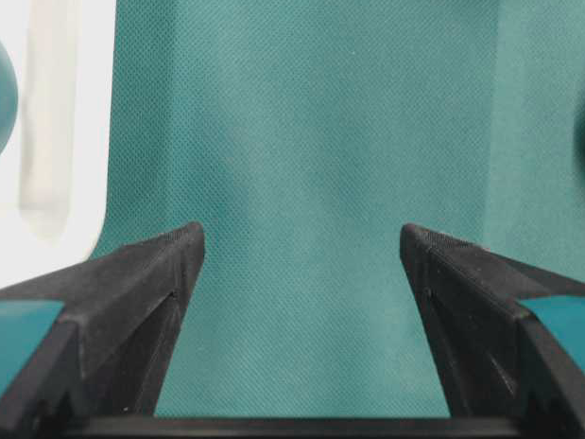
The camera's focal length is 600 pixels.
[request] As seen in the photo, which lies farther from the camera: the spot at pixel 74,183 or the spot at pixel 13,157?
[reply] That's the spot at pixel 13,157.
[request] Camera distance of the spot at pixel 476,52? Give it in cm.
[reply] Somewhere near 22.7 cm.
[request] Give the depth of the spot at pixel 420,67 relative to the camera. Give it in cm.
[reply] 22.6 cm from the camera.
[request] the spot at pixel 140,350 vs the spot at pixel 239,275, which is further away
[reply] The spot at pixel 239,275 is further away.
